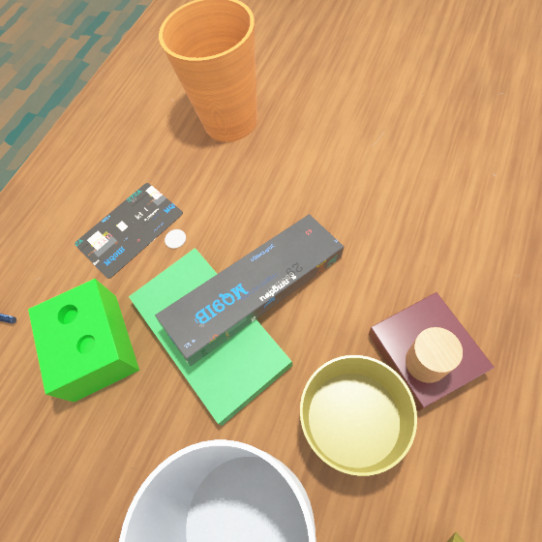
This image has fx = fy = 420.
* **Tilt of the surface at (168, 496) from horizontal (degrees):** 89
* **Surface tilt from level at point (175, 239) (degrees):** 0
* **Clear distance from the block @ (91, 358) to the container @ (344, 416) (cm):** 12.5
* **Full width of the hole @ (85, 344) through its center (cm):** 1.4
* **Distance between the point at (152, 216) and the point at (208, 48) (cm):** 15.8
